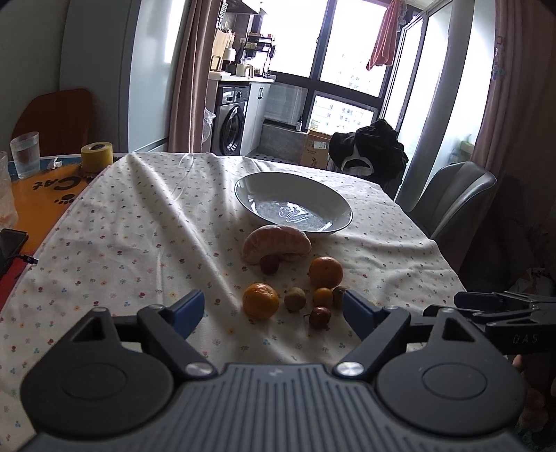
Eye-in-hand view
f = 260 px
What is the distance between the camera and the spot at pixel (352, 158)? Tell me briefly.
Roughly 134.5 centimeters.
For the log: distance between the spot at pixel (125, 134) and the spot at pixel (133, 274)? Tell me briefly.
roughly 90.4 centimeters
The spot at pixel (267, 82) vs the spot at pixel (133, 274), which is nearer the lens? Tell me briefly.
Should be the spot at pixel (133, 274).
